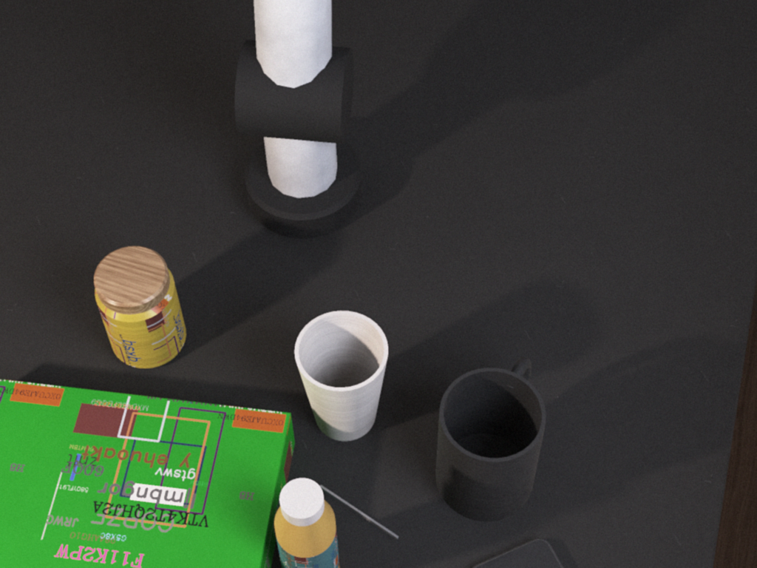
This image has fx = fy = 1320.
Give me the direct distance from the cup at <342, 364> to the bottle at <305, 527>.
Options: 19.0 centimetres | 9.2 centimetres
19.0 centimetres
Give me the direct distance from the mug at <489, 430> to pixel <723, 286>.
Options: 13.6 centimetres | 25.5 centimetres
25.5 centimetres
Give me the direct distance from pixel <360, 99> to pixel <324, 127>.
Options: 32.5 centimetres | 21.4 centimetres | 74.8 centimetres | 49.3 centimetres
21.4 centimetres
Give me the direct distance from pixel <511, 168> to pixel <610, 427>.
Options: 27.8 centimetres | 14.6 centimetres
27.8 centimetres
